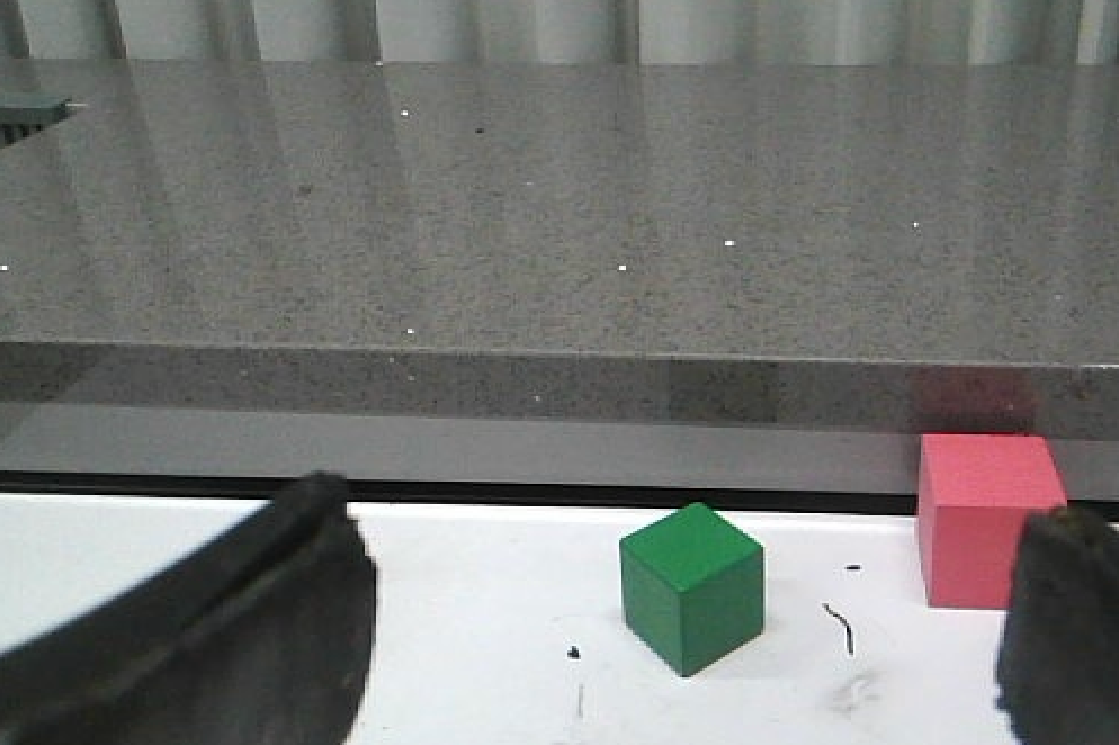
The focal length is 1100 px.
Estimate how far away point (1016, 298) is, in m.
0.617
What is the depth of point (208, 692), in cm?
7.8
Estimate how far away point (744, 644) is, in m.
0.508
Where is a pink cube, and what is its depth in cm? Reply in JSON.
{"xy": [980, 482], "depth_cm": 51.6}
